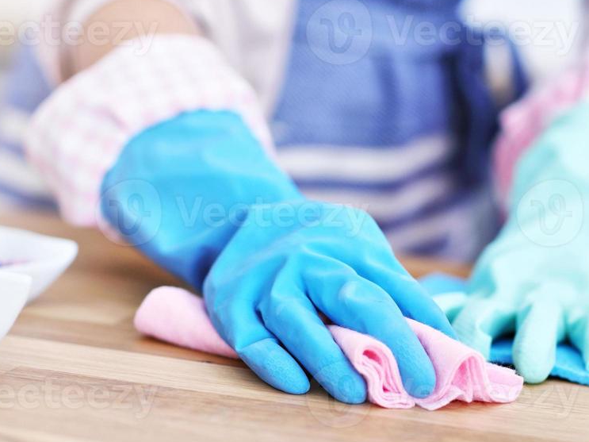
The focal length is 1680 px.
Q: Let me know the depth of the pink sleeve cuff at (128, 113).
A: 3.6 feet.
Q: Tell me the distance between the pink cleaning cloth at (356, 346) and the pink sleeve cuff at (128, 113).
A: 0.9 feet.
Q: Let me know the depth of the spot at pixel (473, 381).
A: 3.0 feet.
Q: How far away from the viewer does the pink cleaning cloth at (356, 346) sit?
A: 3.0 feet.
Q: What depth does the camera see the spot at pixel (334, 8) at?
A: 4.8 feet.
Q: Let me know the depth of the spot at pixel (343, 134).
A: 4.9 feet.
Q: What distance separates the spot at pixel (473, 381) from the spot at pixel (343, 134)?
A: 2.0 feet.
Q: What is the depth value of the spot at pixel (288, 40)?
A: 4.9 feet.
